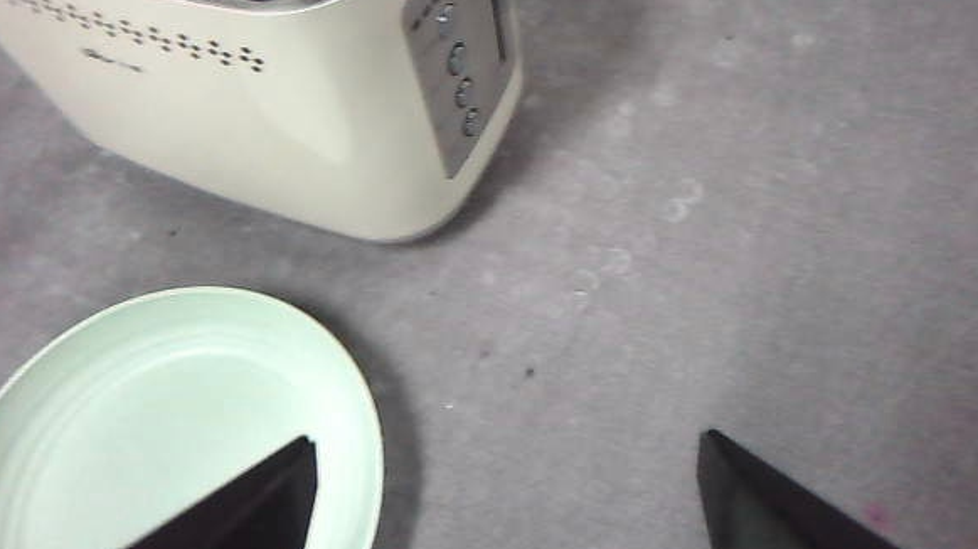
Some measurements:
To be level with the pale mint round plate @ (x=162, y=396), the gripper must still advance 0.219 m.
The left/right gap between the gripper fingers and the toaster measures 0.071 m left.
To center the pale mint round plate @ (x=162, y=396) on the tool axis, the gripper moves 0.167 m left and 0.116 m down.
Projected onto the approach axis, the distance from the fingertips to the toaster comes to 0.172 m.
